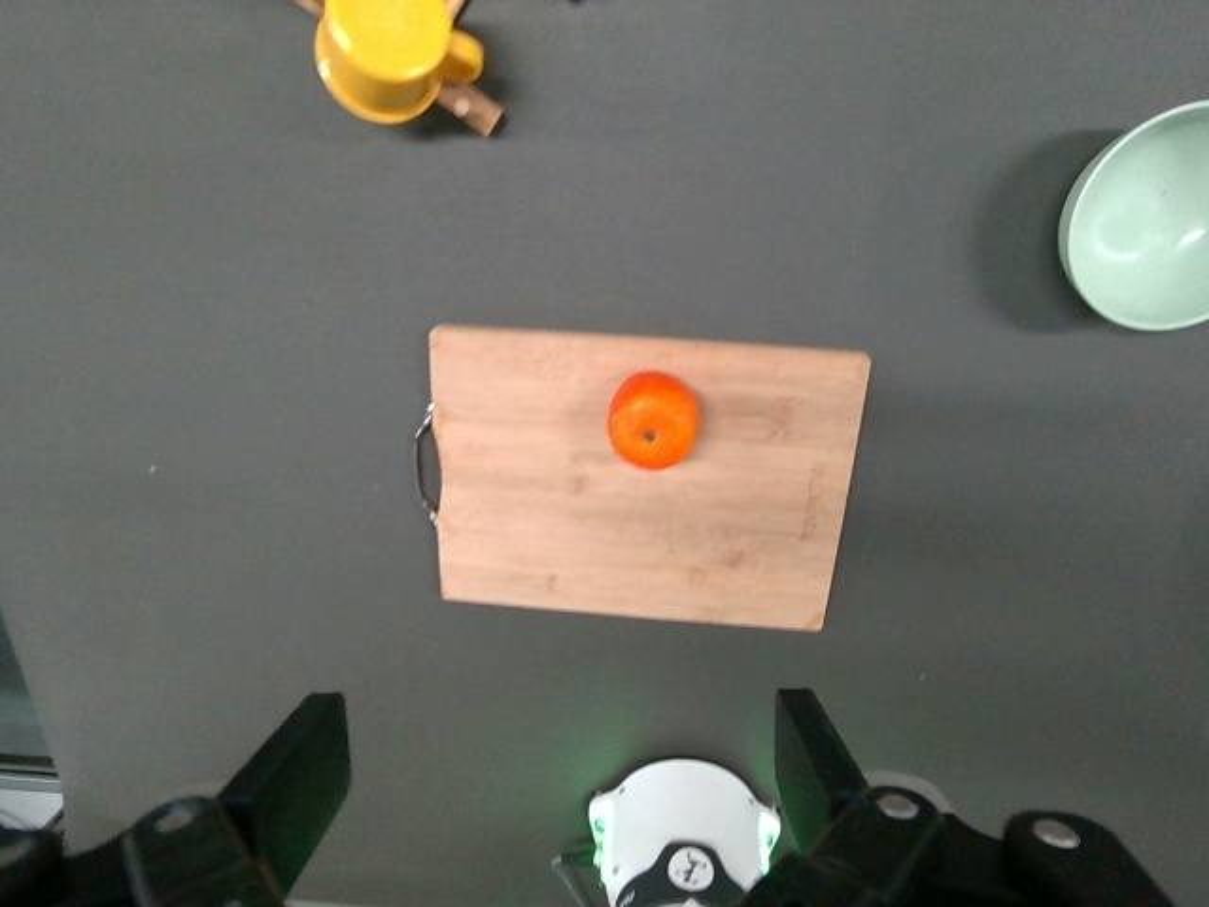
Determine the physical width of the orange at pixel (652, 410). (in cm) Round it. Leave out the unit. 6
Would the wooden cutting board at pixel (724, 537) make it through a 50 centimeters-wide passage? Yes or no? Yes.
